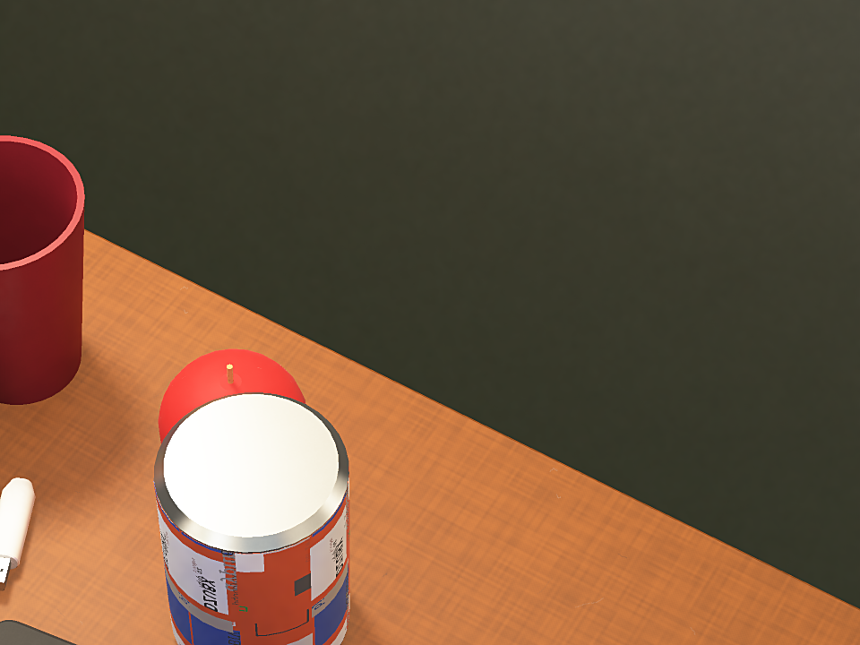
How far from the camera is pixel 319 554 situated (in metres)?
0.842

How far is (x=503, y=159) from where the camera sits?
140.8 centimetres

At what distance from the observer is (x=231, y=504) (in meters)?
0.829

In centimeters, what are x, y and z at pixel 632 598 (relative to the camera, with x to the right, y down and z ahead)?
(8.5, 11.6, 93.6)

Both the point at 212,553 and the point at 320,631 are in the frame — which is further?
the point at 320,631

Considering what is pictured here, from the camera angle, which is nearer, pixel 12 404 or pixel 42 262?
pixel 42 262

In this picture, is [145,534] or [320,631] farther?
[145,534]

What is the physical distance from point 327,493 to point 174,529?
0.193 ft

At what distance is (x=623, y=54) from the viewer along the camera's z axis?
50.58 inches

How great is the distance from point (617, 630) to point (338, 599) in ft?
0.406

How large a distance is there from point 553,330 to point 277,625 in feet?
2.185

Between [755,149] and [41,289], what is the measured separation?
506 millimetres

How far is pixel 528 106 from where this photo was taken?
4.463 feet

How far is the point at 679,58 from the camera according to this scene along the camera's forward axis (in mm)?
1263

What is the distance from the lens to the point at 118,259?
1.046 metres

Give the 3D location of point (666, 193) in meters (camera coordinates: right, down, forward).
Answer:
(0.143, -0.078, 1.348)

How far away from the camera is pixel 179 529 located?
2.713 ft

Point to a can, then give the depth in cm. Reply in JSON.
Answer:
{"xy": [254, 523], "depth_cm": 82.4}
